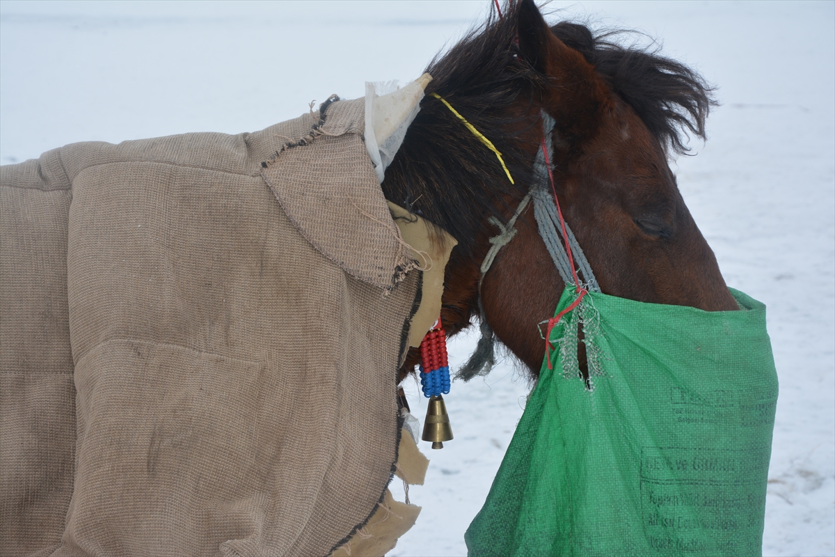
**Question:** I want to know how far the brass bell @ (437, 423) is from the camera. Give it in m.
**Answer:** 0.927 m

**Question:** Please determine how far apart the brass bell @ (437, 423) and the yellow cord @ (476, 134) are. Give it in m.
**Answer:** 0.358 m

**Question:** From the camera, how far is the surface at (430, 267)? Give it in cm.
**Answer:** 81.8 cm

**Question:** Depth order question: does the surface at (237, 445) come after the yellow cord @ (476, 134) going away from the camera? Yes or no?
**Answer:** no

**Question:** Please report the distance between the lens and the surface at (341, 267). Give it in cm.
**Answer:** 75.0 cm

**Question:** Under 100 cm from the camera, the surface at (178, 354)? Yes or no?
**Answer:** yes

